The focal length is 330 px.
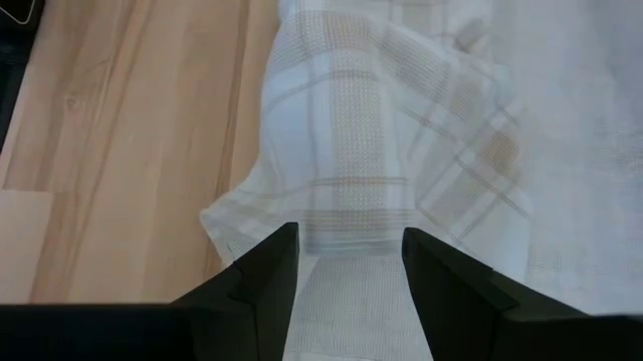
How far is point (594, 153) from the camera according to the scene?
0.242 metres

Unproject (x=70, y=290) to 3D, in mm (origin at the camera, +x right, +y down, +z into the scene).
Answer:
(-147, 63, 188)

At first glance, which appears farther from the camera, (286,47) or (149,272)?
(149,272)

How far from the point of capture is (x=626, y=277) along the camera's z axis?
22.2cm

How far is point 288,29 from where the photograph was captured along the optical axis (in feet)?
0.432

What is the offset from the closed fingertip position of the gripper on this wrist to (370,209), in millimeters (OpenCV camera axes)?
(7, -9, 8)

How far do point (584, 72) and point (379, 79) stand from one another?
23.1cm

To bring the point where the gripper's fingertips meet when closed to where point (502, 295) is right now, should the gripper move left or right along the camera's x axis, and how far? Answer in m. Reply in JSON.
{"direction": "right", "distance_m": 0.024}

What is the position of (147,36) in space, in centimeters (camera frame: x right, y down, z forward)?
(-12.5, -10.4, 22.9)

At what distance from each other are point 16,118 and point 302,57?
0.671ft

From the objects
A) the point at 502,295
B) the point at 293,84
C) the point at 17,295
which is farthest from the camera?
the point at 17,295

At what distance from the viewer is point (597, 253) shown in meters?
0.225

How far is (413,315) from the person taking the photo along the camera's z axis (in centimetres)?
20.4

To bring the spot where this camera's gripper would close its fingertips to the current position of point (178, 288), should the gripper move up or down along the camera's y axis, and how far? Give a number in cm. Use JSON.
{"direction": "down", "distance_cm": 4.6}

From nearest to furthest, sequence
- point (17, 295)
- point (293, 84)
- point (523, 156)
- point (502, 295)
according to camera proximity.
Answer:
1. point (502, 295)
2. point (293, 84)
3. point (17, 295)
4. point (523, 156)

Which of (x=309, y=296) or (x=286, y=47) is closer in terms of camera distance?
(x=286, y=47)

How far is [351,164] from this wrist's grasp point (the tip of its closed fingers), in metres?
0.027

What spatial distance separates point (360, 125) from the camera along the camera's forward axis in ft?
0.405

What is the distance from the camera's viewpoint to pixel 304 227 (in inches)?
4.85

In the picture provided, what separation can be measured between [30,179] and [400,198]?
0.738ft

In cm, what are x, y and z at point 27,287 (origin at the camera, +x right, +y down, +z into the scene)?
(-17.1, 6.1, 18.6)

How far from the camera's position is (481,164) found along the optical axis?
22.7 cm

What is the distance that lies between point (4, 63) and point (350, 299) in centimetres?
27.5

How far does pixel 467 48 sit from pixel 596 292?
19.7 centimetres

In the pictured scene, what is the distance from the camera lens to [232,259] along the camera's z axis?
7.74 inches

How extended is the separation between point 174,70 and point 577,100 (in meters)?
0.305
